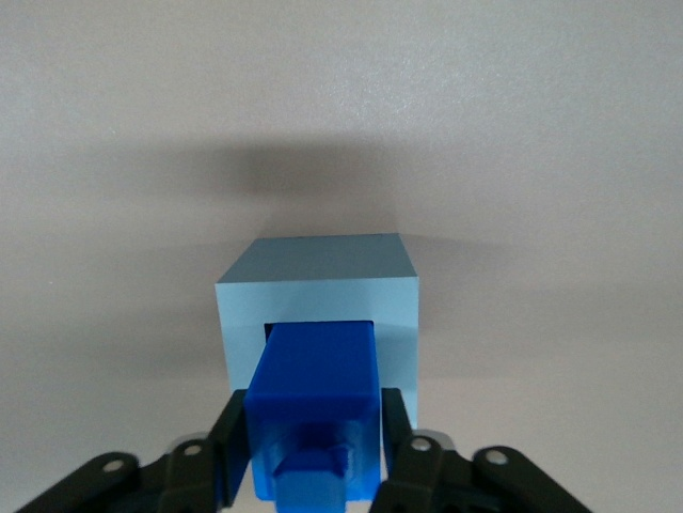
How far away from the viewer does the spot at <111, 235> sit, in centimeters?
25.6

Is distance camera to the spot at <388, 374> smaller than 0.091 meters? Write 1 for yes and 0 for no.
0

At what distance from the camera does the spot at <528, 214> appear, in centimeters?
24.8

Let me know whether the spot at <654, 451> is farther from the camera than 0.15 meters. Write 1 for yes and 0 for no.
1

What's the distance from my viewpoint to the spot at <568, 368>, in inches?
10.9

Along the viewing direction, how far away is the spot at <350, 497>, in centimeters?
13.8

